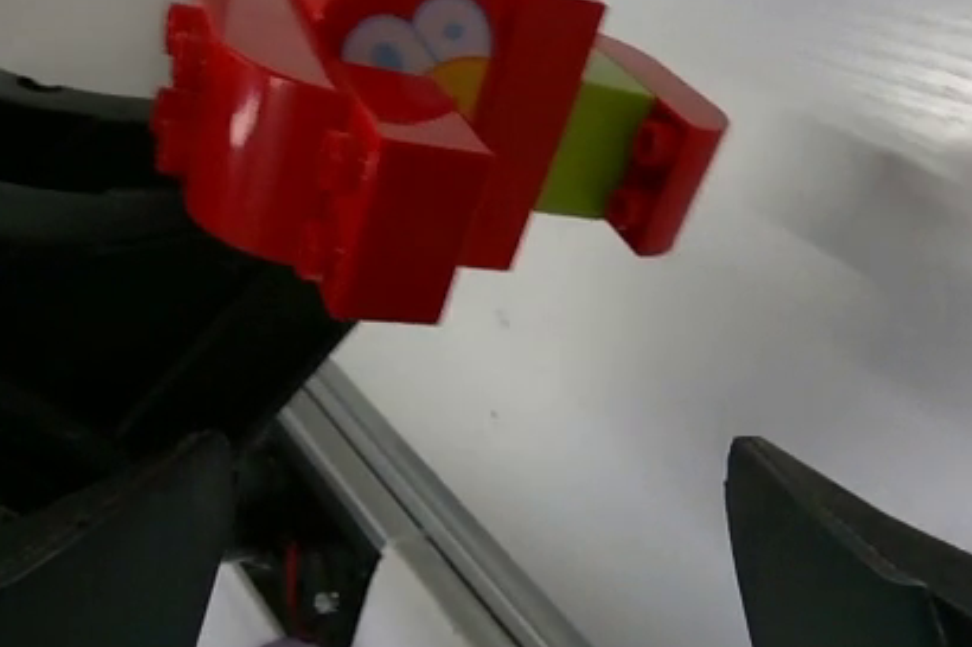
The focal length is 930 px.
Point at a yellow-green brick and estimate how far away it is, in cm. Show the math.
Position in the image: (610, 110)
Endpoints: (572, 214), (623, 72)
Size in the image = √((623 − 572)² + (214 − 72)²) = 151 px
Physical size ≈ 3.3 cm
Distance = focal length × physical size / size in the image = 930 × 3.3 / 151 = 20.3 cm
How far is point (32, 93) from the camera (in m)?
0.196
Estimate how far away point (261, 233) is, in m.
0.153
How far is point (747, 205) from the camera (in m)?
0.297
